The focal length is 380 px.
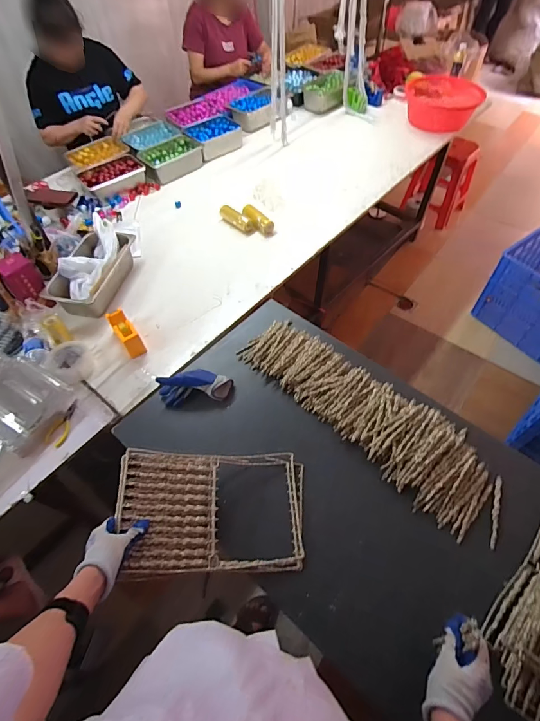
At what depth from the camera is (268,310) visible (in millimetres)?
1149

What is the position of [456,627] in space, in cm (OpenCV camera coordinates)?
(29.4, 42.1, 59.6)

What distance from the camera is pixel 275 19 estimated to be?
4.608 feet

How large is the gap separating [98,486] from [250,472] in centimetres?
79.6

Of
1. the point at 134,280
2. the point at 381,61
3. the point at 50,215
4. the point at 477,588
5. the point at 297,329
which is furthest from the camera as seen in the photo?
the point at 381,61

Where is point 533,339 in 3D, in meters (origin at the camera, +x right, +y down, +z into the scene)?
(1.307, -0.103, 1.871)

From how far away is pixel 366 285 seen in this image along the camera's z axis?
223.1 centimetres

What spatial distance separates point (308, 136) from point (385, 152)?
0.37m

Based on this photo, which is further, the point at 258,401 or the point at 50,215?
the point at 50,215

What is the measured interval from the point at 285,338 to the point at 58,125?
1.52m

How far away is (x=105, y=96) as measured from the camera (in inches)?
68.98

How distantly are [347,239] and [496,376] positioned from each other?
1209 millimetres

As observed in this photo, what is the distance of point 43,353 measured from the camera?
1.02 metres

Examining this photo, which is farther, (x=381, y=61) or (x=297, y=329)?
(x=381, y=61)

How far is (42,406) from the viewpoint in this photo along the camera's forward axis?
917 mm

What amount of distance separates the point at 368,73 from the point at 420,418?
6.785 ft

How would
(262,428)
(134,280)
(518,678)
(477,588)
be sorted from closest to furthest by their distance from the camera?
(518,678) → (477,588) → (262,428) → (134,280)

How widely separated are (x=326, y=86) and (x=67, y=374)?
75.42 inches

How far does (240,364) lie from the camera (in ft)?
3.38

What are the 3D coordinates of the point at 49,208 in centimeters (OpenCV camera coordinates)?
(-81.1, -55.8, 139.1)

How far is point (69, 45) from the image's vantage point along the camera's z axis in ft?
4.80

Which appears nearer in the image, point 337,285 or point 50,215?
point 50,215

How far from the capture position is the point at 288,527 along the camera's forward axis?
782 millimetres
